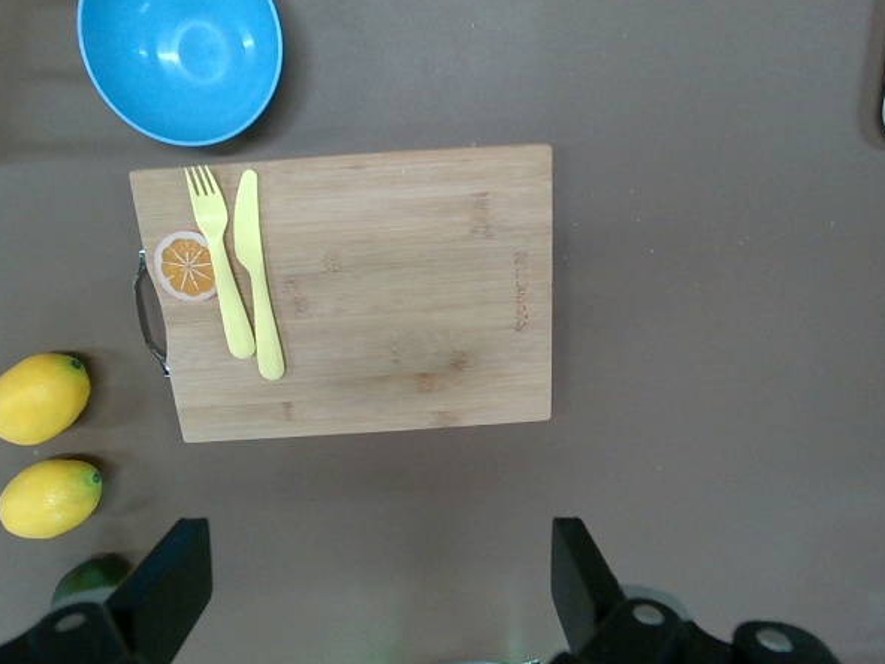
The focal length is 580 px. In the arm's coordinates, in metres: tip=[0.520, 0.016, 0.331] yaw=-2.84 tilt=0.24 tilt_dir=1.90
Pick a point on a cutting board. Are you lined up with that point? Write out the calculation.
Cutting board: pixel (408, 256)
Spot straight below the gripper: (401, 260)
Offset right in the picture: about 0.006 m
Offset up in the picture: about 0.003 m
Picture right, in the arm's axes = (cos(yaw), sin(yaw)) = (cos(-2.84), sin(-2.84)) = (-0.955, -0.297)
Picture up, in the arm's axes = (-sin(yaw), cos(yaw)) = (0.297, -0.955)
Move = offset right * picture right + offset up * picture up = 0.006 * (-0.955, -0.297) + 0.003 * (0.297, -0.955) = (-0.005, -0.005) m
Target = tip + move = (0.520, 0.016) + (-0.005, -0.005) = (0.515, 0.011) m
Distance to move = sqrt((-0.005)^2 + (-0.005)^2) = 0.007 m
Lined up (within 0.02 m)? 0.007 < 0.02, so yes
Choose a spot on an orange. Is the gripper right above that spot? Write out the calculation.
Orange: pixel (183, 259)
Spot straight below the gripper: (401, 260)
Offset right in the picture: about -0.174 m
Offset up in the picture: about 0.007 m
Picture right, in the arm's axes = (cos(yaw), sin(yaw)) = (cos(-2.84), sin(-2.84)) = (-0.955, -0.297)
Picture up, in the arm's axes = (-sin(yaw), cos(yaw)) = (0.297, -0.955)
Move = offset right * picture right + offset up * picture up = -0.174 * (-0.955, -0.297) + 0.007 * (0.297, -0.955) = (0.168, 0.045) m
Target = tip + move = (0.520, 0.016) + (0.168, 0.045) = (0.688, 0.061) m
Distance to move = sqrt(0.168^2 + 0.045^2) = 0.174 m
Lined up (within 0.02 m)? 0.174 >= 0.02, so no
